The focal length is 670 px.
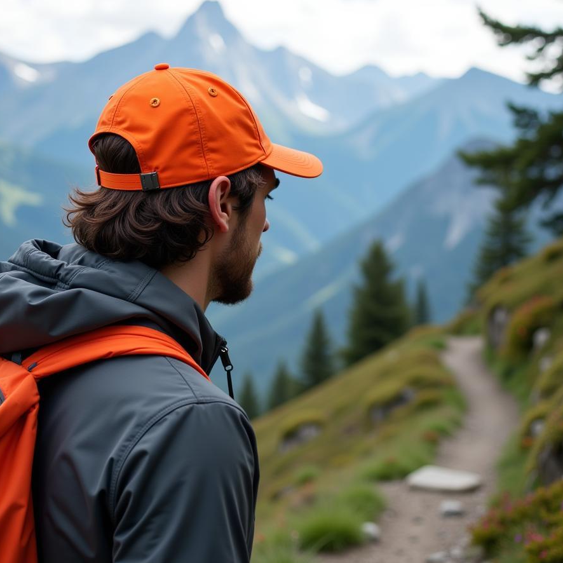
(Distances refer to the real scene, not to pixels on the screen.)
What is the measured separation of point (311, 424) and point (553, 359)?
11.8 m

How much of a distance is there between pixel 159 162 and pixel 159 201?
12 cm

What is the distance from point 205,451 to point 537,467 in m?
6.73

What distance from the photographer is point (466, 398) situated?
1802cm

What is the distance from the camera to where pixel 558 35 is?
1657 cm

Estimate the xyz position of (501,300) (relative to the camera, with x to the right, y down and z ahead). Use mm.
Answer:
(6921, 612, 21143)

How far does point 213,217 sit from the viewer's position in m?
2.16

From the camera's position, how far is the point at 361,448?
1764cm

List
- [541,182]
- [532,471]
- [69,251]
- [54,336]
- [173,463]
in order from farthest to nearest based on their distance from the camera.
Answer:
[541,182]
[532,471]
[69,251]
[54,336]
[173,463]

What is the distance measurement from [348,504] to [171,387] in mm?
8240

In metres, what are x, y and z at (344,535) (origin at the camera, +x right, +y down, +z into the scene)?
(0.76, 3.09, 8.06)

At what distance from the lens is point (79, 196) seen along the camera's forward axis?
2495 mm

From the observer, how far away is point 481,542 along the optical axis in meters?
6.82

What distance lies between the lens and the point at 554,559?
4780mm

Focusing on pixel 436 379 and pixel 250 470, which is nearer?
pixel 250 470

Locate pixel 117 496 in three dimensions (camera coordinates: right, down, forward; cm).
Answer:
(-40, 52, 160)

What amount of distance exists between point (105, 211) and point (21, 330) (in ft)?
1.69

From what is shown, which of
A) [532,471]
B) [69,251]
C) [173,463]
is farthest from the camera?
[532,471]

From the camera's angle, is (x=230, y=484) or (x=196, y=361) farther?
(x=196, y=361)

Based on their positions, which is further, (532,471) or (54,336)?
(532,471)

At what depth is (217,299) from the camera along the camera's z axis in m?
2.47

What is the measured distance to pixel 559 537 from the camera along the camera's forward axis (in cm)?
485

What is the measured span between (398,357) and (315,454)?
6.83 m
